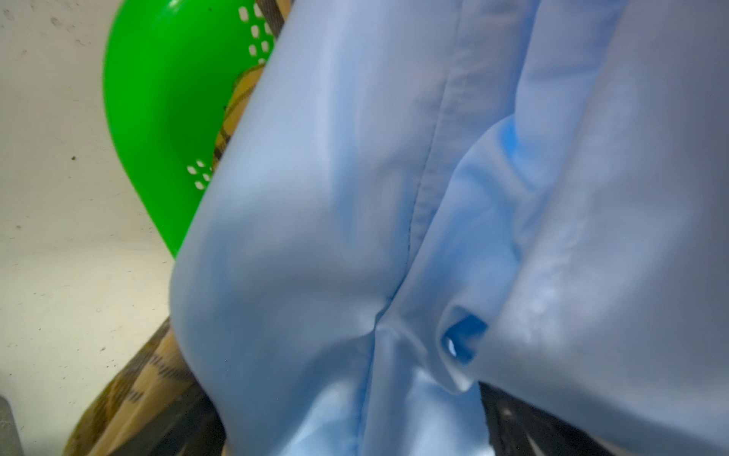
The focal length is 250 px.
At what distance from the camera does the surface at (226, 419) appear, in centimetres? Tell me briefly. 7.4 centimetres, roughly.
Relative to the surface at (590, 431), how far back does the surface at (119, 46) sit, in centimetres? Tell me briefly. Depth difference is 3.5 centimetres.
Checking: how far is the surface at (119, 46) from the surface at (229, 357), in centimetres? Tell me briefly. ~11.8 centimetres
the depth at the surface at (471, 81), in centimetres? Tell me briefly. The surface at (471, 81) sits about 9.7 centimetres away.
Can you tell me whether the surface at (229, 357) or the surface at (98, 361) is closer to the camera? Tell me briefly. It looks like the surface at (229, 357) is nearer.
Let me check the distance from the surface at (226, 419) to the surface at (98, 361). Measure in centimetres. Tell me briefly. roughly 19.3 centimetres
